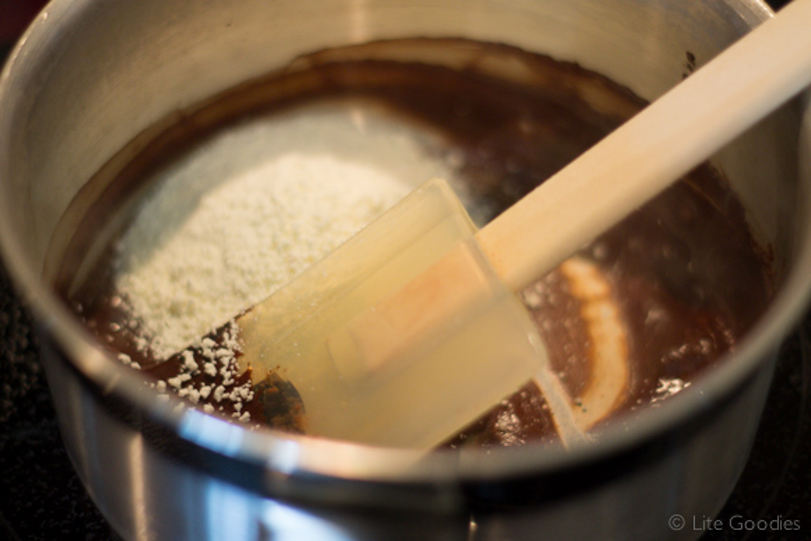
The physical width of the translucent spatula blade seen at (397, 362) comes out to 52 mm.
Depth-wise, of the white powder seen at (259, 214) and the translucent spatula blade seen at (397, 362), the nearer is the translucent spatula blade.
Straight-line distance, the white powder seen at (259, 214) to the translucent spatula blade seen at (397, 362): 95 mm.
